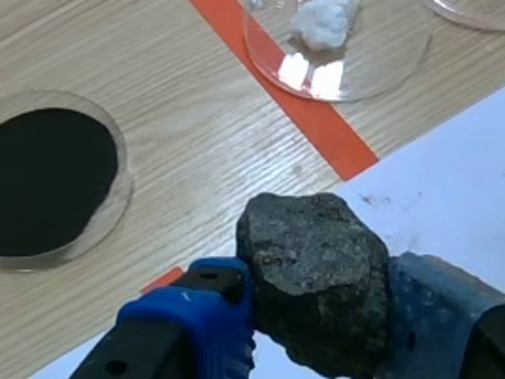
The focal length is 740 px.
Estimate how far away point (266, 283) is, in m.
0.134
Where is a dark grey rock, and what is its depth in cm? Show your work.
Position in the image: (347, 300)
Endpoints: (255, 289), (389, 289)
Apparent span = 389 - 255 = 134 px
Actual span ≈ 2.4 cm
Distance = focal length * actual span / apparent span = 740 * 2.4 / 134 = 13.3 cm
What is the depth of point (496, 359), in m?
0.103
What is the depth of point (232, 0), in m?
0.373
